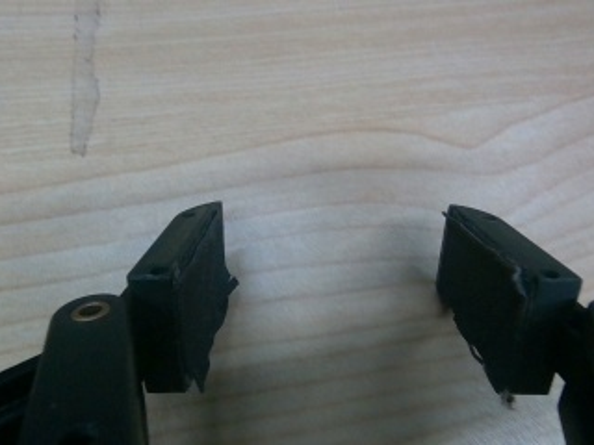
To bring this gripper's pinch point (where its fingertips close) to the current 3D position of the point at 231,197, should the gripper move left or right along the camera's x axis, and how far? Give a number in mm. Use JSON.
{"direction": "left", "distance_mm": 32}

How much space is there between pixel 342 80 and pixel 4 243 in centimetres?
13.1

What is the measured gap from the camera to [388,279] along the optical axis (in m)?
0.13

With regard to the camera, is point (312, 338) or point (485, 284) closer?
point (485, 284)

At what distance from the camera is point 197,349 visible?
8.1cm

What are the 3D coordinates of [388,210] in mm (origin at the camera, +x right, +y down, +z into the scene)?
(32, -4, 141)

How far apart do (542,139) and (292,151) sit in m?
0.10

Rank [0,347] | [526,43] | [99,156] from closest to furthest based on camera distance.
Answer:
[0,347], [99,156], [526,43]

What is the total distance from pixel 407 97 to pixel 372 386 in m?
0.10

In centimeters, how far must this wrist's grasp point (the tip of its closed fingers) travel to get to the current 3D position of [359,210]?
3.1

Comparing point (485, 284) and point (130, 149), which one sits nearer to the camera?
point (485, 284)

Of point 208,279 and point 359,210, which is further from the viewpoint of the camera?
point 359,210

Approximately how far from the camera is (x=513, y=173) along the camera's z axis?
146mm

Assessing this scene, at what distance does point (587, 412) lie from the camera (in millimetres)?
66

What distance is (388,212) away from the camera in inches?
5.53

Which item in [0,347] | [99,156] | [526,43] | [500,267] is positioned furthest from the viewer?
[526,43]

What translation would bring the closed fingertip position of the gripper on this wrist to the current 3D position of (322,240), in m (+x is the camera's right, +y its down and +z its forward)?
(-0.001, -0.002, 0.023)

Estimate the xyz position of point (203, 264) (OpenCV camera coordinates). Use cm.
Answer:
(-2.0, 0.9, 8.5)

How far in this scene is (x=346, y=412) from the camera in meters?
0.12

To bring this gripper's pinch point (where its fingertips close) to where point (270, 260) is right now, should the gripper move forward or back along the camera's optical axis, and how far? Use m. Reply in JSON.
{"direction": "forward", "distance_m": 0.020}

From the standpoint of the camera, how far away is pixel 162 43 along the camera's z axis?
158mm

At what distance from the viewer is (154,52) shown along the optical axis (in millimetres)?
157

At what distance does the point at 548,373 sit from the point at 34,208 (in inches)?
5.98

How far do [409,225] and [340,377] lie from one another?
55 millimetres

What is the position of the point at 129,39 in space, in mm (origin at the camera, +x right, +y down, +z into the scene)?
(-66, -72, 158)

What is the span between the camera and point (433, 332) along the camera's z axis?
0.13 m

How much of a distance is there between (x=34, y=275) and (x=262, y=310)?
7.4 cm
